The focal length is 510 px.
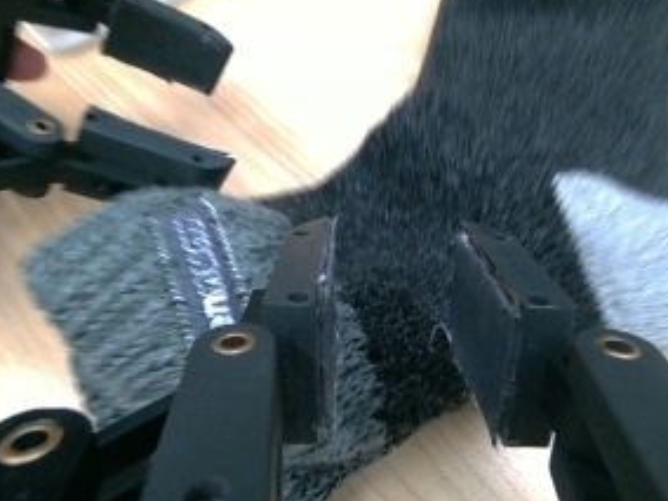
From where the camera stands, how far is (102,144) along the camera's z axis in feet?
0.42

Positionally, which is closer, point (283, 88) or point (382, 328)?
point (382, 328)

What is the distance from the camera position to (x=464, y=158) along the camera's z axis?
182 mm

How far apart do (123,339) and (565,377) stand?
0.08m

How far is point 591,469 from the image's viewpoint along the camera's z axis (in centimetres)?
6.5

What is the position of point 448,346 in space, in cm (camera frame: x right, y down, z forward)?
(3.1, 2.6, 13.8)

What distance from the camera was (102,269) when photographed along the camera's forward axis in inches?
4.57

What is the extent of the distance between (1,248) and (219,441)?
0.597 ft

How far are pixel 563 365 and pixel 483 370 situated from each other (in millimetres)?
16

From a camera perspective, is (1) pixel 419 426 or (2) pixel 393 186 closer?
(1) pixel 419 426

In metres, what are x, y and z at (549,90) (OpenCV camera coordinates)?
(0.086, -0.064, 0.199)

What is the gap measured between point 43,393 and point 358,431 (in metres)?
0.10

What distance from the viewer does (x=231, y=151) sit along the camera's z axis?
0.683ft

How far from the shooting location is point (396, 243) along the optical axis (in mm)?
170

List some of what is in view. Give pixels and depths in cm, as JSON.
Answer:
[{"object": "cuff", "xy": [139, 271], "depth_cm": 10.8}]

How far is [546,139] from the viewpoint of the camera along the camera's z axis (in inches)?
7.31

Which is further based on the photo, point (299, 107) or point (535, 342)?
point (299, 107)

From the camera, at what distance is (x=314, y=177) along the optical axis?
19.6 centimetres
